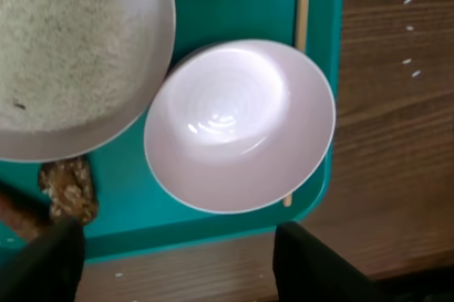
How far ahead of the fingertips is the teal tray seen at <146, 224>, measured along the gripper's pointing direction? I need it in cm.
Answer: About 15.6 centimeters
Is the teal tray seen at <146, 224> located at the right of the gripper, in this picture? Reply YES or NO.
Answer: NO
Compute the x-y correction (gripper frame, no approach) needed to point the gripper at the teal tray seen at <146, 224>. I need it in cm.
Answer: Left: 2.8 centimeters, down: 14.8 centimeters
